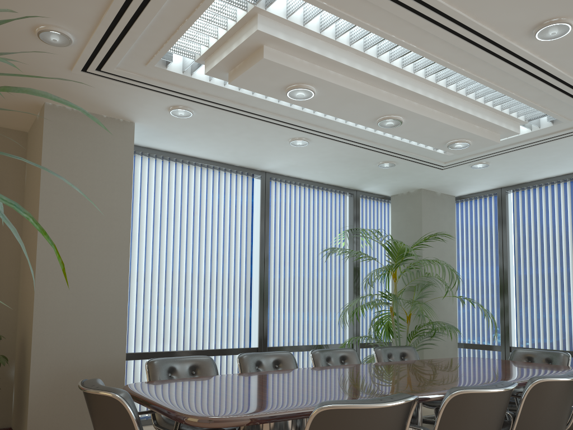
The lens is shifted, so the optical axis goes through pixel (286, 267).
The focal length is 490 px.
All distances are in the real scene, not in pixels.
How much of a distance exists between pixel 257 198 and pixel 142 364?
2.51 m

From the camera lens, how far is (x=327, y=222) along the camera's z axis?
717 centimetres

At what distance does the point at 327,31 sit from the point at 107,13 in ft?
4.49

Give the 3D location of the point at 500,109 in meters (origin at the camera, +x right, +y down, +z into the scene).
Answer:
(1.90, -1.40, 4.38)

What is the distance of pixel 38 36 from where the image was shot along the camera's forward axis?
126 inches

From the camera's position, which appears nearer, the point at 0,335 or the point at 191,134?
the point at 0,335

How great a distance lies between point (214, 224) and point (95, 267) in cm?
185

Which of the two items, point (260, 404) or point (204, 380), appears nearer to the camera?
point (260, 404)

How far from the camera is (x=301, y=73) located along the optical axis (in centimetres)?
334

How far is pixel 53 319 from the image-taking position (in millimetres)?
4238

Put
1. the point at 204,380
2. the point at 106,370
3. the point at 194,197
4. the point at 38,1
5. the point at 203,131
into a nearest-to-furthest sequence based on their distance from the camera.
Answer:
the point at 38,1 → the point at 204,380 → the point at 106,370 → the point at 203,131 → the point at 194,197

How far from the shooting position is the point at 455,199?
25.3ft

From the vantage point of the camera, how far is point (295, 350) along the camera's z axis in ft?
21.5

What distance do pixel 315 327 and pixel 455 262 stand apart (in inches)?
96.5

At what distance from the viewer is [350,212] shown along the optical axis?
289 inches

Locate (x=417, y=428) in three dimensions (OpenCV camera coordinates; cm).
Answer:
(74, 90, 278)

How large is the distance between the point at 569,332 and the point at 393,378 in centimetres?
387

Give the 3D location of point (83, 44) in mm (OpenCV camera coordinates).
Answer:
(-1377, -1513, 3349)

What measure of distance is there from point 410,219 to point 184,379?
15.8ft

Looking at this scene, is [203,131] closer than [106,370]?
No

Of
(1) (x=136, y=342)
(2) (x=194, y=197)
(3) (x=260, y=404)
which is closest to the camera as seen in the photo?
(3) (x=260, y=404)

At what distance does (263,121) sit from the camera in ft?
15.3

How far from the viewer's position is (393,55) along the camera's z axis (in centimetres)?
354
